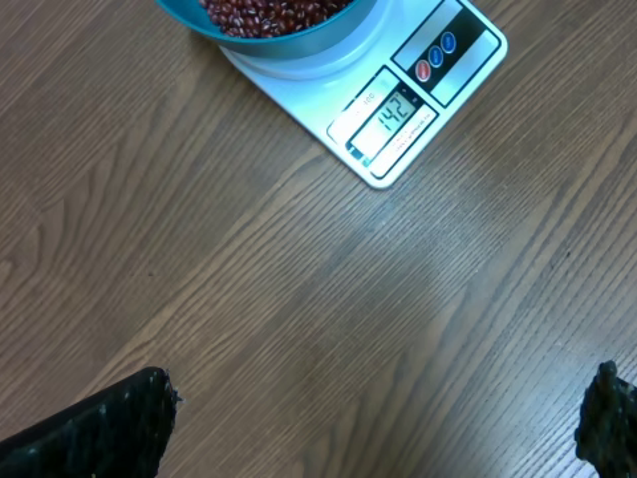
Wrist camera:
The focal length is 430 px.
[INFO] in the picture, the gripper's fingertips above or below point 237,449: above
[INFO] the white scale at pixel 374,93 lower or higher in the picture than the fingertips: higher
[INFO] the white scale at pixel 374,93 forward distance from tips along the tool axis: 0.264 metres
